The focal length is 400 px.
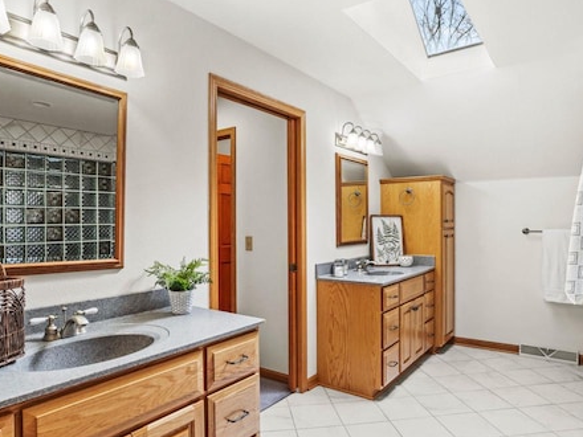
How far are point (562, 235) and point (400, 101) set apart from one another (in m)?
1.80

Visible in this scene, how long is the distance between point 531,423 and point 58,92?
9.83ft

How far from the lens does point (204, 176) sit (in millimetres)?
2094

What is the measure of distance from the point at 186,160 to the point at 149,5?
714 mm

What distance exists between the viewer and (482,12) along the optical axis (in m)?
2.11

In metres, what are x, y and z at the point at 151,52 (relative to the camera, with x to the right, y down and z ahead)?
(-0.64, -0.76, 1.89)

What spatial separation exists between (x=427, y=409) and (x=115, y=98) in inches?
98.9

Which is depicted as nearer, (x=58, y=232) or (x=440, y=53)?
(x=58, y=232)

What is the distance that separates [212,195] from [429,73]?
2000 mm

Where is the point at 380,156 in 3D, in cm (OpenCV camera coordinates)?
(87, -59, 391)

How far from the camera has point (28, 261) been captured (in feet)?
4.74

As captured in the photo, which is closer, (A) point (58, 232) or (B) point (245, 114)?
(A) point (58, 232)

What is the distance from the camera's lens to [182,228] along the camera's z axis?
198 cm

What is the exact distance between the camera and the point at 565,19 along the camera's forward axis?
2134 mm

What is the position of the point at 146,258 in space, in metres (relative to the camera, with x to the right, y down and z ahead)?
(-0.66, 0.19, 1.82)

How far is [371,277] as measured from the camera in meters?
2.96

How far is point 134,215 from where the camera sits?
178 centimetres

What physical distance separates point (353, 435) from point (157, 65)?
7.25 feet

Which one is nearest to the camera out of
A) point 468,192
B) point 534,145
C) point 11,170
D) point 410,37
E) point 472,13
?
point 11,170

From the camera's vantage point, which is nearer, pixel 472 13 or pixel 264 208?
pixel 472 13

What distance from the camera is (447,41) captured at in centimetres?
288

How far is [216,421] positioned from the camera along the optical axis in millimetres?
1435

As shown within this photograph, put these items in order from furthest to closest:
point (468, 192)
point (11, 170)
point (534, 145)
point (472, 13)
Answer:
point (468, 192)
point (534, 145)
point (472, 13)
point (11, 170)
